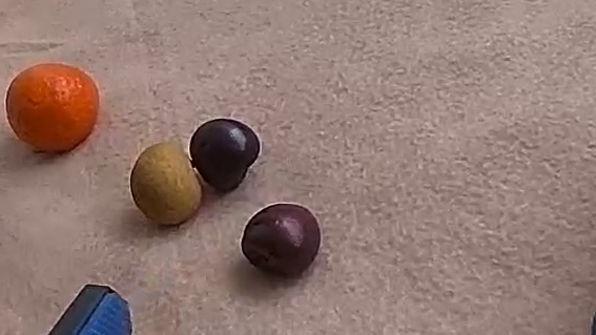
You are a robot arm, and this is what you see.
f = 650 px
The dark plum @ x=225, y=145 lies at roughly 22.2 cm from the camera.
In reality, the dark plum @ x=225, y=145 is 2.4 cm wide.
